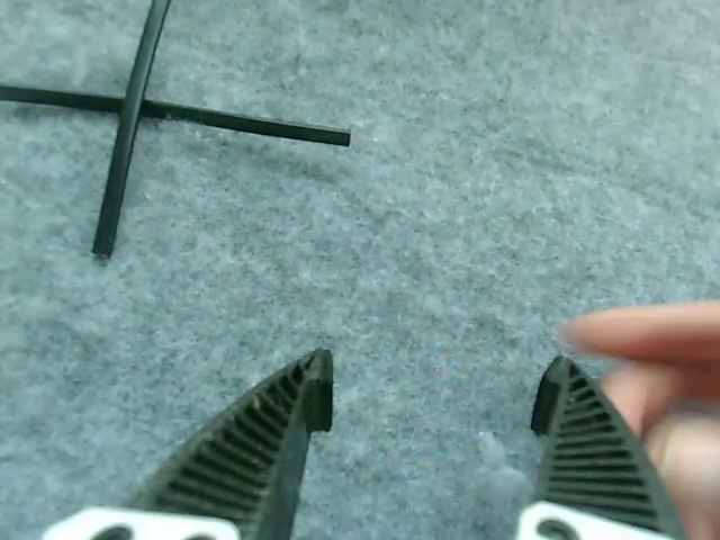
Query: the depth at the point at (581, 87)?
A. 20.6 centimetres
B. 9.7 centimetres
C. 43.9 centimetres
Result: A.
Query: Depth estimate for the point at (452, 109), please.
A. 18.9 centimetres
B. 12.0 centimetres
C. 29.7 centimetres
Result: A.
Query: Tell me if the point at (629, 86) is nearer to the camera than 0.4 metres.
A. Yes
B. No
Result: A.
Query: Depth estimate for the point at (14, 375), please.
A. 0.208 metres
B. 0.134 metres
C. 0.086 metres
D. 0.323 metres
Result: B.
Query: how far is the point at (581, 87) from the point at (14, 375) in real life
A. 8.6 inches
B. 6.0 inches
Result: A.
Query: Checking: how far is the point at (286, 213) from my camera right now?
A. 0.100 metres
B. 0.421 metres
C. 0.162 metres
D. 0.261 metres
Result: C.
